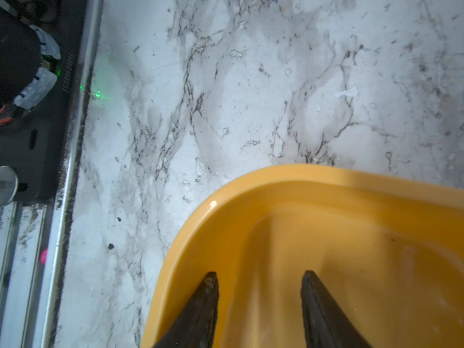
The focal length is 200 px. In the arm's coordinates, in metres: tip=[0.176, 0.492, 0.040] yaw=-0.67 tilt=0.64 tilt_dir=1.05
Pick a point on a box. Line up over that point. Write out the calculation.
Box: at (337, 177)
Where the gripper would land: (261, 267)
Error right in the picture: about 0.031 m
Error up in the picture: about 0.043 m
Picture right, in the arm's axes = (cos(yaw), sin(yaw)) = (cos(-0.67), sin(-0.67)) = (0.784, -0.621)
Picture up, in the arm's axes = (-sin(yaw), cos(yaw)) = (0.621, 0.784)
Move = error right * picture right + error up * picture up = 0.031 * (0.784, -0.621) + 0.043 * (0.621, 0.784) = (0.051, 0.014) m
Goal = tip + move = (0.176, 0.492) + (0.051, 0.014) = (0.227, 0.506) m
Length of the move = sqrt(0.051^2 + 0.014^2) = 0.053 m
Lined up before moving (within 0.02 m)? 0.053 >= 0.02, so no
